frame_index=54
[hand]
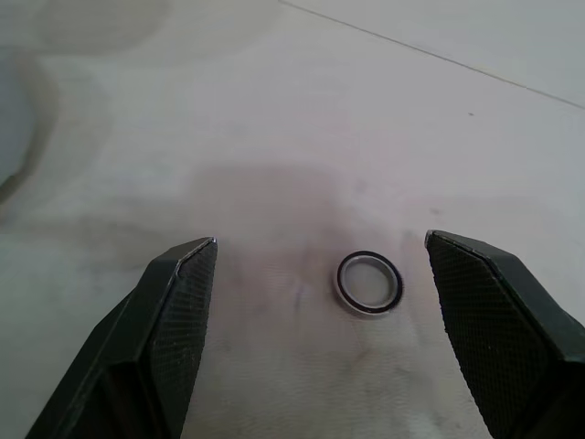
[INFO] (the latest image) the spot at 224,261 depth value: 109 mm
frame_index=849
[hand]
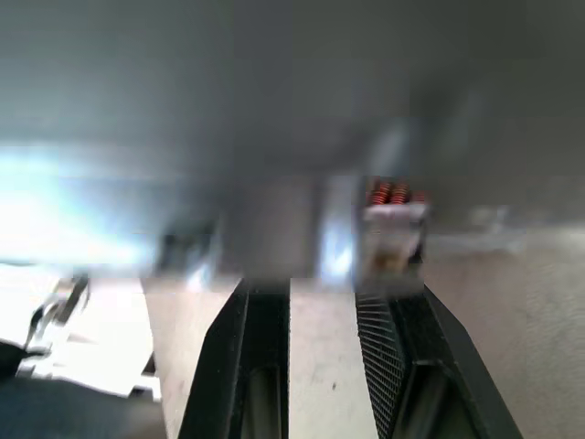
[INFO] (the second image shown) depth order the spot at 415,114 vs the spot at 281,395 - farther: the spot at 415,114
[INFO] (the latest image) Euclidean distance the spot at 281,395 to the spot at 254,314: 15 mm
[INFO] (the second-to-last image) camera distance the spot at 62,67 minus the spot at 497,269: 73 mm
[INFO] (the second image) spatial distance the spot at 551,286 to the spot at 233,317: 74 mm
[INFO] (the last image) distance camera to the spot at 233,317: 68 mm
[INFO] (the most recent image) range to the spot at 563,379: 78 mm
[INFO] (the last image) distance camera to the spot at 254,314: 69 mm
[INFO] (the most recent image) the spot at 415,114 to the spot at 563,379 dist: 70 mm
